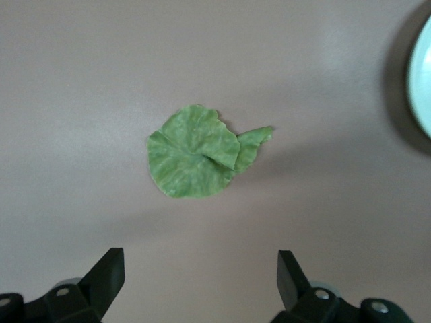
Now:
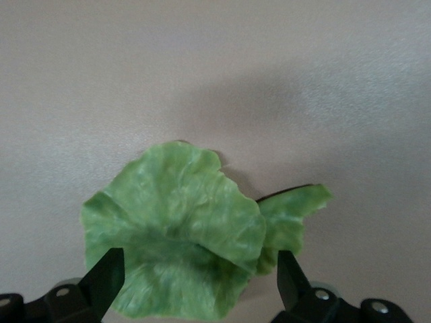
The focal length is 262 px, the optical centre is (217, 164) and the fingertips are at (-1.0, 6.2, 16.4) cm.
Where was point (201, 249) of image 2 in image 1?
[208, 158]
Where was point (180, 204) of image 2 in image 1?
[197, 136]
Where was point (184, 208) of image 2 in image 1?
[199, 138]
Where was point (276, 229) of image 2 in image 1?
[245, 148]
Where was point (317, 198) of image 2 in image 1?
[265, 132]
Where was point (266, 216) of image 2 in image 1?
[240, 142]
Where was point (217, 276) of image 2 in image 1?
[216, 173]
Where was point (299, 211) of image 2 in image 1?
[256, 139]
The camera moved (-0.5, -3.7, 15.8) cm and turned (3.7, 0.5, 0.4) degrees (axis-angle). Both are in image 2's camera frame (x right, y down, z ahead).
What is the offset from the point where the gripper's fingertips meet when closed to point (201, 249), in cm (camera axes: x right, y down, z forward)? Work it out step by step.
In image 1: (208, 158)
Lens distortion: small
Without the rotation = (208, 158) rotated by (-3.7, -0.5, -0.4) degrees = (206, 175)
Disparity in y = 175 − 249 = -74 px
Pixels from centre = 175 − 164 = 11 px
Depth = (focal length × move down − pixels from centre × move ahead) / disparity = (262 × (-3.7) − 11 × 15.8) / (-74) = (-969.4 − 173.8) / (-74) = -1143.2 / (-74) = 15.4 cm
Right of the camera = (x − centre x) × depth / focal length = (201 − 217) × 15.4 / 262 = -0.9 cm
Down from the camera = (y − centre y) × depth / focal length = (249 − 164) × 15.4 / 262 = 5.0 cm
Offset = (right, down, depth) − fingertips = (-0.9, 5.0, 15.4) − (-1.0, 6.2, 16.4) = (0.1, -1.2, -1.0) cm
Between the fingers? maybe
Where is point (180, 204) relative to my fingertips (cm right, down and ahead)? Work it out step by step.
In image 1: (197, 136)
Lens distortion: small
Without the rotation = (197, 136) rotated by (-3.7, -0.5, -0.4) degrees = (195, 153)
Disparity in y = 153 − 204 = -51 px
Pixels from centre = 153 − 164 = -11 px
Depth = (focal length × move down − pixels from centre × move ahead) / disparity = (262 × (-3.7) − (-11) × 15.8) / (-51) = (-969.4 − (-173.8)) / (-51) = -795.6 / (-51) = 15.6 cm
Right of the camera = (x − centre x) × depth / focal length = (180 − 217) × 15.6 / 262 = -2.2 cm
Down from the camera = (y − centre y) × depth / focal length = (204 − 164) × 15.6 / 262 = 2.4 cm
Offset = (right, down, depth) − fingertips = (-2.2, 2.4, 15.6) − (-1.0, 6.2, 16.4) = (-1.2, -3.8, -0.8) cm
Between the fingers? no
